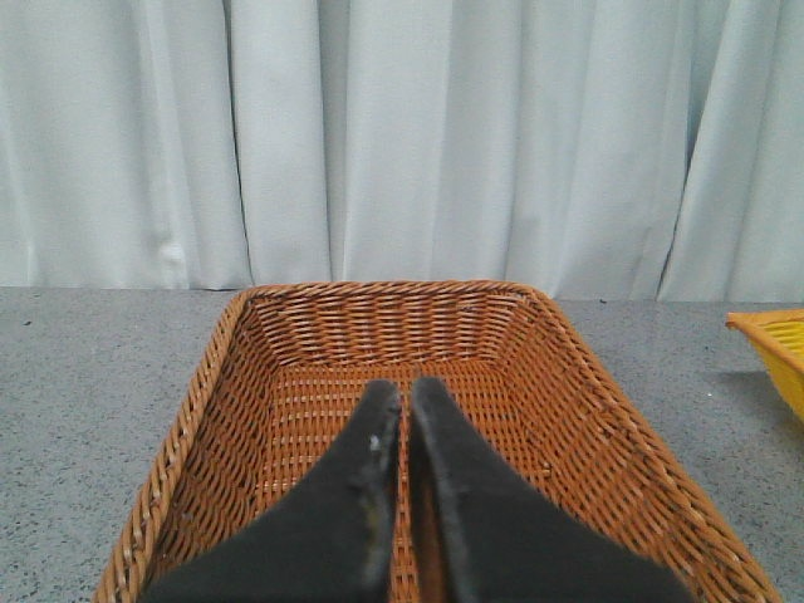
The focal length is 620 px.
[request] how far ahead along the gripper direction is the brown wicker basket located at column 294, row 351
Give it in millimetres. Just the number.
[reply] 331
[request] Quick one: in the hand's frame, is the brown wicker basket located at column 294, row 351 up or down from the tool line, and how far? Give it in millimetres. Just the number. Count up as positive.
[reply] -149
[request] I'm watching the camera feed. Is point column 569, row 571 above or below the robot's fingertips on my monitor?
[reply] below
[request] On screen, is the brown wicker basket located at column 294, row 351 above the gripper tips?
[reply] yes
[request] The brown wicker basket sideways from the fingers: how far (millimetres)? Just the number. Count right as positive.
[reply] -79
